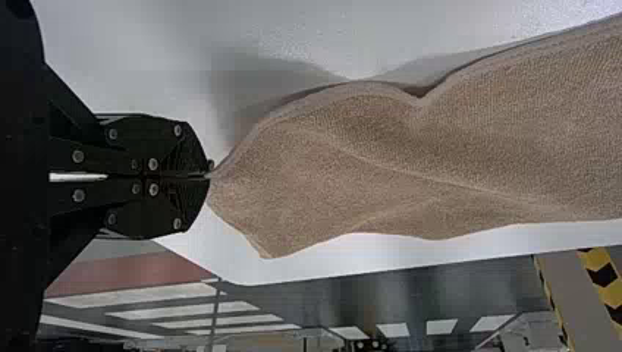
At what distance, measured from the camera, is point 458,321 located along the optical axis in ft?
19.76

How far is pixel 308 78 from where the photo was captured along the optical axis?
203 millimetres

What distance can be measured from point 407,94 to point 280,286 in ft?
12.13

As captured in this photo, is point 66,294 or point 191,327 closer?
point 66,294

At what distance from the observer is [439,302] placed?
454.1cm

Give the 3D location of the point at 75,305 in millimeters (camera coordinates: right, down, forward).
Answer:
(-3205, 1750, 4208)

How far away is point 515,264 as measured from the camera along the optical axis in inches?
125.68

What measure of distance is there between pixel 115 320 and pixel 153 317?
74.3 centimetres

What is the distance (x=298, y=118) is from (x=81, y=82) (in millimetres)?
142

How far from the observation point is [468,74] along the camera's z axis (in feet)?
0.64

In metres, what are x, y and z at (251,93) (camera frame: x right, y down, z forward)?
(-0.043, -0.055, 0.213)

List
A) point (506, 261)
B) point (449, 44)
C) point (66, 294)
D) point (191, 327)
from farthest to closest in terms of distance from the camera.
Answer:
point (191, 327), point (66, 294), point (506, 261), point (449, 44)

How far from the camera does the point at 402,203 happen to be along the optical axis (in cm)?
32.5

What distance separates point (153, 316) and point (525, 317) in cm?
629.1

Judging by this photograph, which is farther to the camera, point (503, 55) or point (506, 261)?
point (506, 261)

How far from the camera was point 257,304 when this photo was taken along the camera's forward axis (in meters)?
4.29

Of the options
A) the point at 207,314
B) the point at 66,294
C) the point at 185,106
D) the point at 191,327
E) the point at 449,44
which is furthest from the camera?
the point at 191,327

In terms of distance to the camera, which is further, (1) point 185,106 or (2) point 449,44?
(1) point 185,106

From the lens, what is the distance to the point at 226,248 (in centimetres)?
43.1

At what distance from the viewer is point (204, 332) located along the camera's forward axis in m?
6.20

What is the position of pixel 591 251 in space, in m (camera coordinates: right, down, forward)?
(1.555, 0.433, 1.778)

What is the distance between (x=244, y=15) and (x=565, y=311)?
281.2cm

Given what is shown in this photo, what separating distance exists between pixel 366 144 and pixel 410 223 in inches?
6.13
